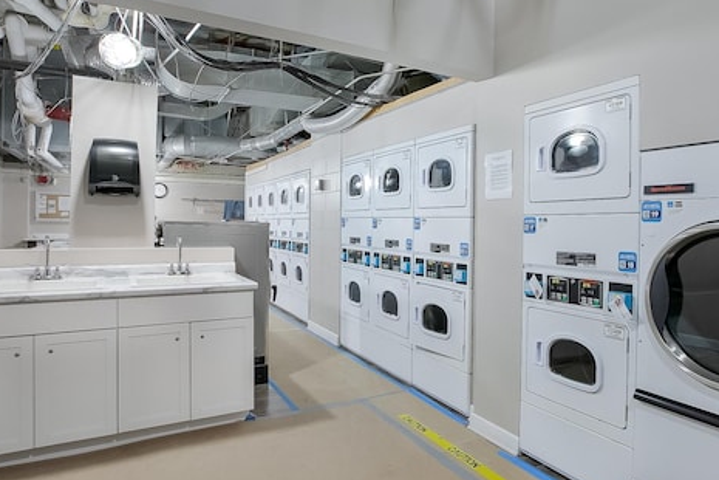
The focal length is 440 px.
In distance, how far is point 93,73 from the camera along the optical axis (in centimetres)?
429

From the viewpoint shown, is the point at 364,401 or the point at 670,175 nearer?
the point at 670,175

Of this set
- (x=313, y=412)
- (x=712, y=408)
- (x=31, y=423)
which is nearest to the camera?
(x=712, y=408)

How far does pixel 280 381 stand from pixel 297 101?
2.98m

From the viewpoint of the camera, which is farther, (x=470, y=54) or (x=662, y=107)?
(x=470, y=54)

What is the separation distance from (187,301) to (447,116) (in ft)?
7.61

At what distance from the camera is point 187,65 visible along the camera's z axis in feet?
15.8

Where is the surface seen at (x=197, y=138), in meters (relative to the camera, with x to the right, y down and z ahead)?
(-2.87, -1.81, 7.96)

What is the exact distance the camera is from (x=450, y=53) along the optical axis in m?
2.79

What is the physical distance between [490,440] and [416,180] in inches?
80.8

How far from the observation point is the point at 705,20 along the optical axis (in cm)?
184

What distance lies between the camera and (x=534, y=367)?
2623mm

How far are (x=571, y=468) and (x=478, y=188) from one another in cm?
178

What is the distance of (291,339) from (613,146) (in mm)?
4229

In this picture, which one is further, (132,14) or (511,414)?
(132,14)

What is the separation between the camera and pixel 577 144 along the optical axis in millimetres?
2371

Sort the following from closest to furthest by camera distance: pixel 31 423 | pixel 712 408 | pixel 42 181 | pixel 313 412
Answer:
pixel 712 408 < pixel 31 423 < pixel 313 412 < pixel 42 181

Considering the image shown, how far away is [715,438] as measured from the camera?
179cm

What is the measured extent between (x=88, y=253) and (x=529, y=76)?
3.33m

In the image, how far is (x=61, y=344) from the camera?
8.87ft

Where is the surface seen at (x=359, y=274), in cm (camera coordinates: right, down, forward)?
(1, 37, 471)

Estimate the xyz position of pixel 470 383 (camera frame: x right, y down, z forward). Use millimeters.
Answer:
(808, 1028, 3179)

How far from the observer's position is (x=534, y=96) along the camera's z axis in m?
2.64
